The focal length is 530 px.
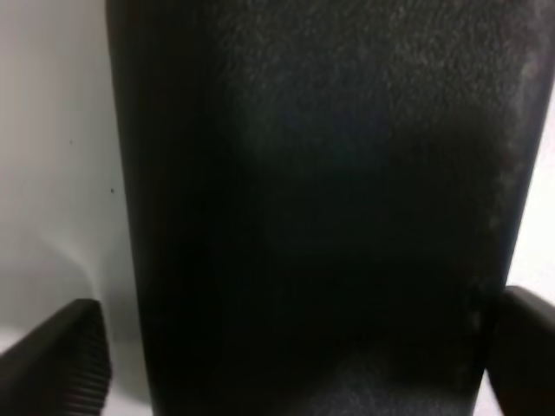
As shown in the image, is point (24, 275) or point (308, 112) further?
point (24, 275)

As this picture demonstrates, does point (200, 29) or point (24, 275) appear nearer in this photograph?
point (200, 29)

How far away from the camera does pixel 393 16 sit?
8.7 centimetres

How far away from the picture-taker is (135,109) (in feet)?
0.307

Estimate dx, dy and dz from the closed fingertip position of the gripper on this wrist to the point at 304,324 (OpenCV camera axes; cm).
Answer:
(0.1, -0.5, -1.4)

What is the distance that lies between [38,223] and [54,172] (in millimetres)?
12

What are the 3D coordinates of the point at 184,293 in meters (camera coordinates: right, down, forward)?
(-0.019, 0.017, 0.104)

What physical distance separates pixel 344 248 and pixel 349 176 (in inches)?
0.57

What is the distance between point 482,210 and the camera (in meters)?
0.101

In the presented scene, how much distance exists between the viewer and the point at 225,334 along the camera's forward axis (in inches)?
4.18

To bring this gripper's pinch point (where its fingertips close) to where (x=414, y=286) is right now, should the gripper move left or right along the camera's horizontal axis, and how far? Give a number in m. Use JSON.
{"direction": "right", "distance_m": 0.023}

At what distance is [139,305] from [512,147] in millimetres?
81

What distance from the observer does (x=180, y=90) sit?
0.291 ft

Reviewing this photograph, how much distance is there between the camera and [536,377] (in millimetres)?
99

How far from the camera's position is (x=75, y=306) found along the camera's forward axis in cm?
11.2

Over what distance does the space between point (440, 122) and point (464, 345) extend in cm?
4.8

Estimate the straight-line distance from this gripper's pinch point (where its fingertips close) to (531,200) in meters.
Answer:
0.064

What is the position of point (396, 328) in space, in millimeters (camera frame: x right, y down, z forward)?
(24, 24, 108)

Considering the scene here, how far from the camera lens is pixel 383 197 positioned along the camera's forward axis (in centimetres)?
9.8

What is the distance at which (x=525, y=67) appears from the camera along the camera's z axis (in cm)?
9.2

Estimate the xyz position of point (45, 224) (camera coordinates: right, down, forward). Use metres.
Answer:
(-0.049, 0.003, 0.112)

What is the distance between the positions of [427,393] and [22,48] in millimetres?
106

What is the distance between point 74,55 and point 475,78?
7.2cm

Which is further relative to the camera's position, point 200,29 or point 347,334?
point 347,334
